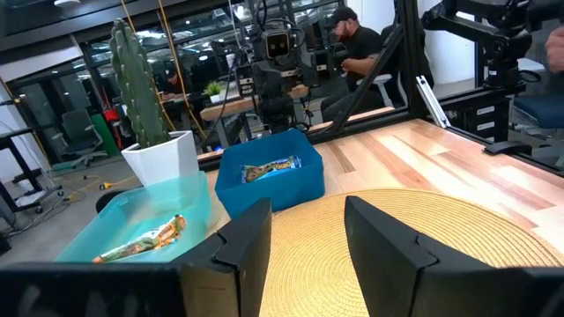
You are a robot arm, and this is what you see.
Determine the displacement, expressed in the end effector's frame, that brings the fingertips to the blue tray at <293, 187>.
Right: 0.3 cm, down: 14.5 cm, forward: 32.8 cm.
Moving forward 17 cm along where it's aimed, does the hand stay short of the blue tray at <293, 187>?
Yes.
